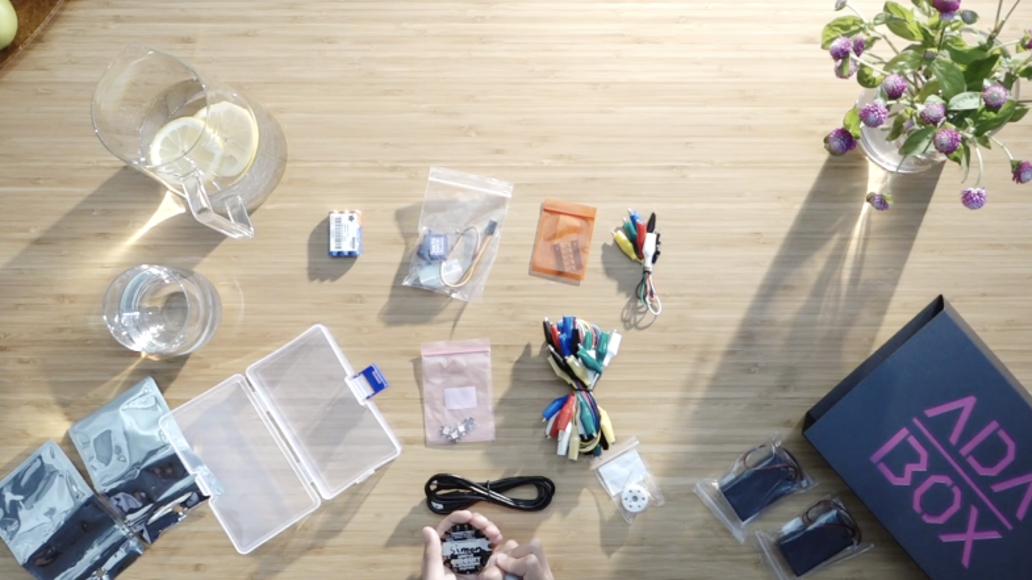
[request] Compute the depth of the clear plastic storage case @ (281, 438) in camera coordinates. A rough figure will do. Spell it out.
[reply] Eight hundred fifty-four millimetres
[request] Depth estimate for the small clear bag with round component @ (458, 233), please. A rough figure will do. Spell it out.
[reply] Eight hundred sixty-one millimetres
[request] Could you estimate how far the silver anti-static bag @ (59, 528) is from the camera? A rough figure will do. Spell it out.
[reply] Eight hundred thirty-two millimetres
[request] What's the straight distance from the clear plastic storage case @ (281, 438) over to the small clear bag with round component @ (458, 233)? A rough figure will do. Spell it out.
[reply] Two hundred thirty-eight millimetres
